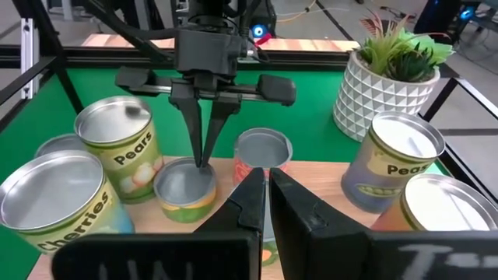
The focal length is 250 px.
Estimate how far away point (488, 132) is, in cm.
180.9
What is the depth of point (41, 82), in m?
0.504
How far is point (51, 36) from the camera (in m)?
0.502
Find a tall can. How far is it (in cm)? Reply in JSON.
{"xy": [401, 148], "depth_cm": 23.0}
